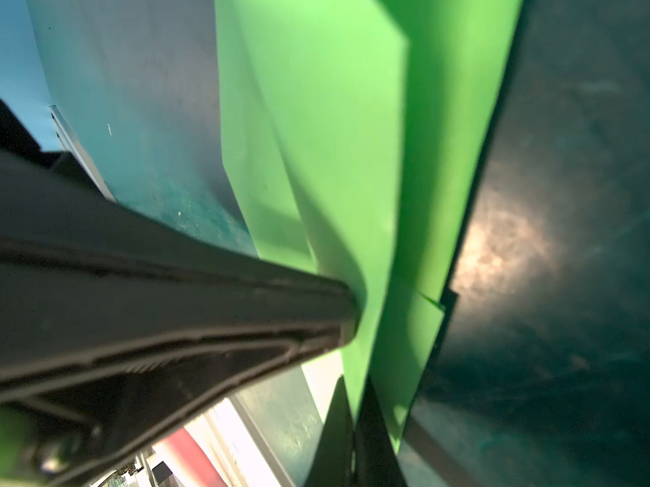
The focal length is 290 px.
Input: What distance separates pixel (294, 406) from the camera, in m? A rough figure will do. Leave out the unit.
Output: 0.14
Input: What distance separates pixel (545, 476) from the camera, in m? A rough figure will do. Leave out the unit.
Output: 0.06
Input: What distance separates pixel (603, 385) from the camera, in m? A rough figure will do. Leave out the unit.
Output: 0.05
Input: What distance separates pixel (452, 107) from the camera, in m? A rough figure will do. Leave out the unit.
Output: 0.05
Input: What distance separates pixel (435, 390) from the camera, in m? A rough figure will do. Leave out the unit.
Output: 0.07
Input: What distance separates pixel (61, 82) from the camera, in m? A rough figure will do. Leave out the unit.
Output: 0.33
